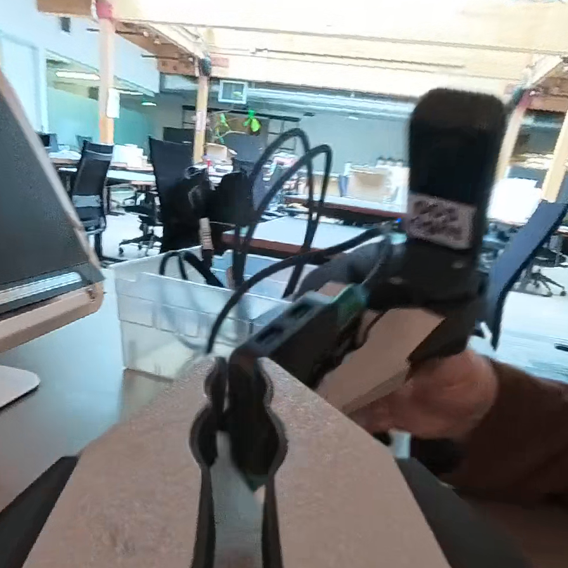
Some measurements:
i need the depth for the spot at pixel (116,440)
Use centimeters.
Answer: 9.2 cm
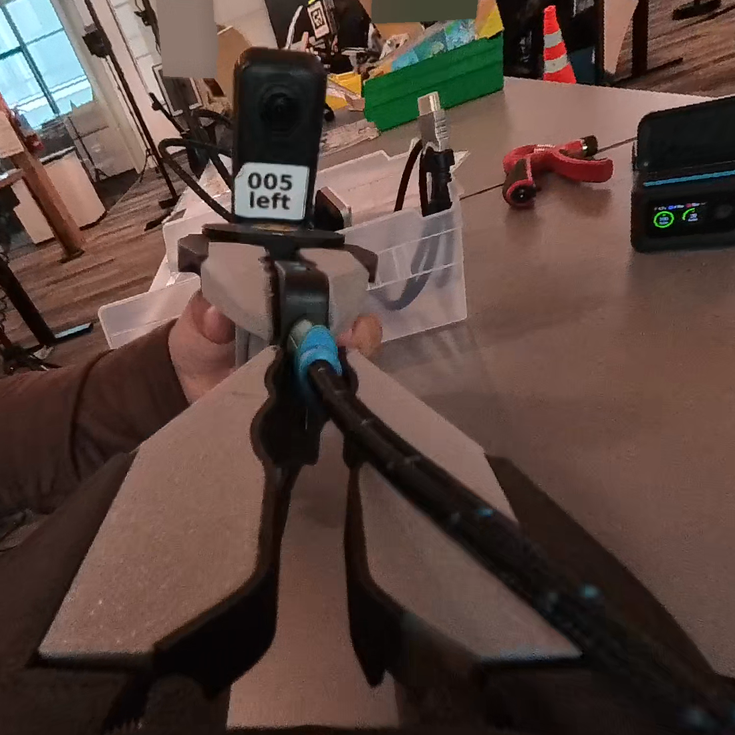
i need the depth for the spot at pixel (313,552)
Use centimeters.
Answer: 27.9 cm
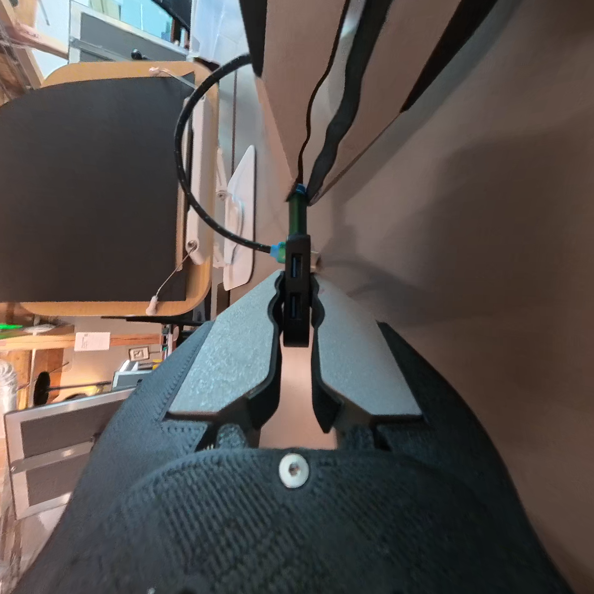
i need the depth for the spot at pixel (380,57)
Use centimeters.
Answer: 9.3 cm
